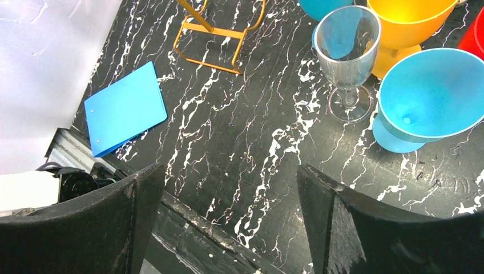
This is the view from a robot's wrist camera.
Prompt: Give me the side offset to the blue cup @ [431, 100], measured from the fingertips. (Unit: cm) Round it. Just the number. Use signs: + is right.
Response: 22

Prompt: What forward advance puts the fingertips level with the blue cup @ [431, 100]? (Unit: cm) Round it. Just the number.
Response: 13

